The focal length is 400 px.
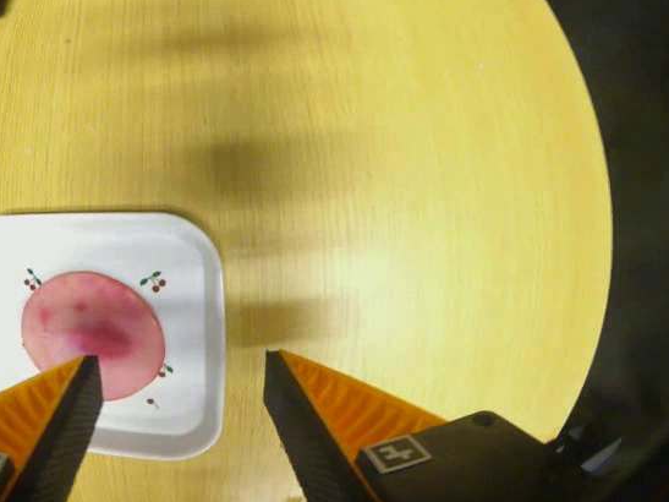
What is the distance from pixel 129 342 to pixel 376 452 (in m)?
0.159

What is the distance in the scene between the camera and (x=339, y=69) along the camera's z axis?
0.203 m

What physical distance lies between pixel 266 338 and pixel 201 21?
0.210 m

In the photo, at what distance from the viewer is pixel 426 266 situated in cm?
22.0

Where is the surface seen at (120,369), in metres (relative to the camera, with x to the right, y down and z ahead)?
(-0.109, 0.079, 0.189)

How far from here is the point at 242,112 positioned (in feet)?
0.643

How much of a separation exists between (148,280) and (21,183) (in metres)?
0.105

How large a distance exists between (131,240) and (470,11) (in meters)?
0.276

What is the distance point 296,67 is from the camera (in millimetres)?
199

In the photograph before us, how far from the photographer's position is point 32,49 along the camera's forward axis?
16.7cm

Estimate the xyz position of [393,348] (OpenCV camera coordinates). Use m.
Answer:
(0.037, 0.063, 0.223)

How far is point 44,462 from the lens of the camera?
0.207ft

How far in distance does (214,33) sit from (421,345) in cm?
23.5

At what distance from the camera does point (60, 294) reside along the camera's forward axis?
180 millimetres

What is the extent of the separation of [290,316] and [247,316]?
0.023m

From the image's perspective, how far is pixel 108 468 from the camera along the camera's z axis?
0.202 m

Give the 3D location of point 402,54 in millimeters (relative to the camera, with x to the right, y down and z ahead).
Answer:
(50, -126, 210)

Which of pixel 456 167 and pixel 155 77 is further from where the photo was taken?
pixel 456 167

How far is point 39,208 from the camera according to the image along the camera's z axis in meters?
0.179
